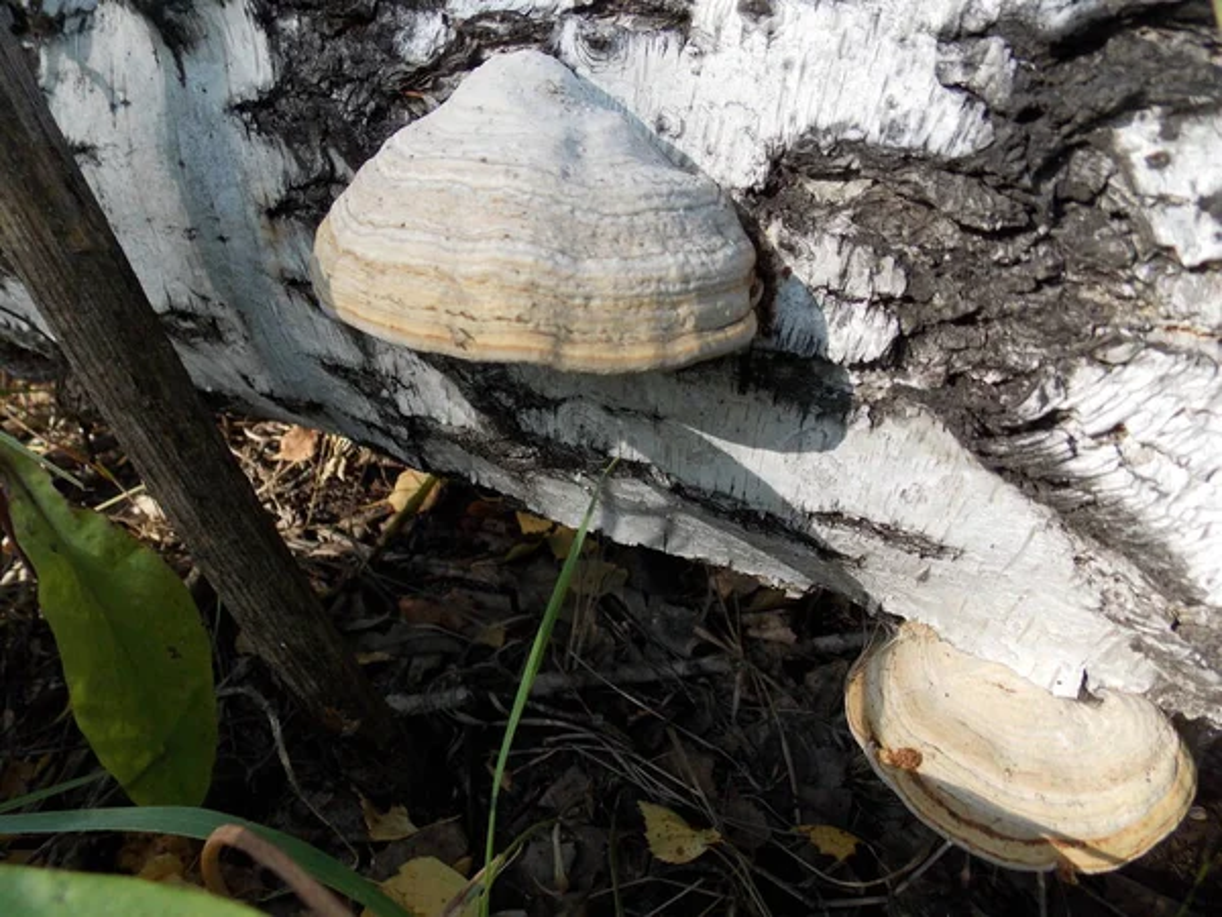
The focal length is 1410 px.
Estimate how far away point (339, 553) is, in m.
0.752
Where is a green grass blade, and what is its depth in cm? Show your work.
Location: (530, 679)
Opposite edges: (481, 911), (616, 459)
Size in the image = √((616 − 481)² + (911 − 459)²) = 472 px
Physical size ≈ 14.8 cm
Depth = focal length × physical size / size in the image = 1410 × 14.8 / 472 = 44.2 cm
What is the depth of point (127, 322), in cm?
45.9
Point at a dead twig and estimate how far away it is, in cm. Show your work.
Location: (563, 685)
Opposite edges: (392, 706), (734, 665)
Size in the image = √((734 − 392)² + (706 − 665)²) = 344 px
Physical size ≈ 16.3 cm
Depth = focal length × physical size / size in the image = 1410 × 16.3 / 344 = 66.8 cm
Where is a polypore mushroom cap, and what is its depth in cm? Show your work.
Location: (536, 235)
Opposite edges: (332, 206), (752, 263)
Size in the image = √((752 − 332)² + (263 − 206)²) = 424 px
Physical size ≈ 12.5 cm
Depth = focal length × physical size / size in the image = 1410 × 12.5 / 424 = 41.6 cm
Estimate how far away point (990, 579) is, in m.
0.467
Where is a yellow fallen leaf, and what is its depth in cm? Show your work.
Location: (675, 834)
Opposite edges: (638, 805), (707, 848)
Size in the image = √((707 − 638)² + (848 − 805)²) = 81 px
Physical size ≈ 3.4 cm
Depth = focal length × physical size / size in the image = 1410 × 3.4 / 81 = 59.2 cm
